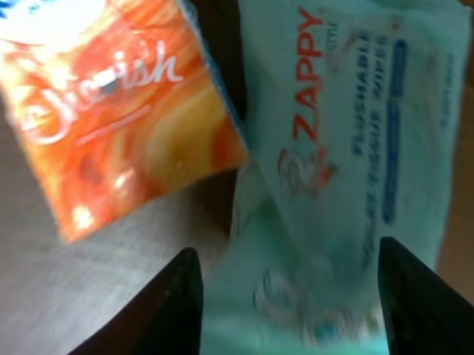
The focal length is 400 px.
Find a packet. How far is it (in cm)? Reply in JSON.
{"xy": [71, 18], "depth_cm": 9.7}
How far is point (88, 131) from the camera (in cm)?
9.9
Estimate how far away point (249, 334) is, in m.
0.101
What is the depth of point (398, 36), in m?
0.099
